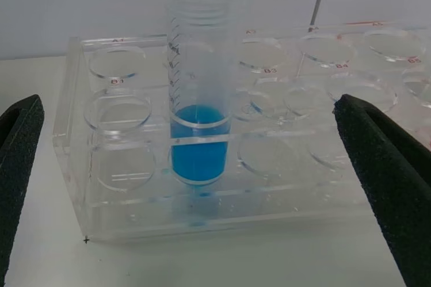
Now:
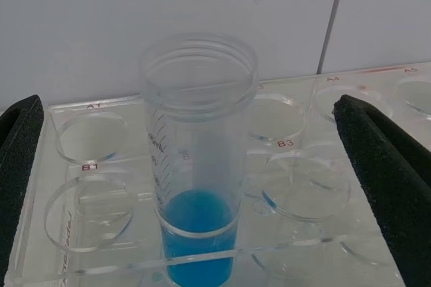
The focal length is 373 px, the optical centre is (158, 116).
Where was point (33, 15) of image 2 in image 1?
out of view
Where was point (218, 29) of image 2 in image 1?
out of view
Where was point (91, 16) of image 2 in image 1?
out of view
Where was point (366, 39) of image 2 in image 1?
out of view
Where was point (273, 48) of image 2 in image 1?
out of view
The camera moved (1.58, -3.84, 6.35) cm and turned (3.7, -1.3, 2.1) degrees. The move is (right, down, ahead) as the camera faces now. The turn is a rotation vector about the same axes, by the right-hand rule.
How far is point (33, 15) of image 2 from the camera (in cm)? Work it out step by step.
Match in image 1: out of view, so can't triangulate
Depth ≈ 24.6 cm
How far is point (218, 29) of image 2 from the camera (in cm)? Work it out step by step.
Match in image 1: out of view, so can't triangulate
Depth ≈ 26.6 cm
